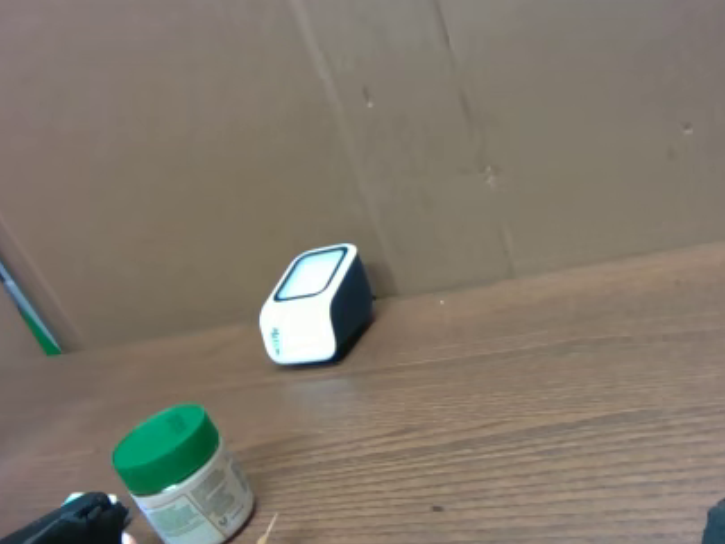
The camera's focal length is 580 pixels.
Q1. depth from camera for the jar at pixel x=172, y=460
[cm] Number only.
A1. 36.6

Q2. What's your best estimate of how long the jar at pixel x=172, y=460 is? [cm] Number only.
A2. 9.9

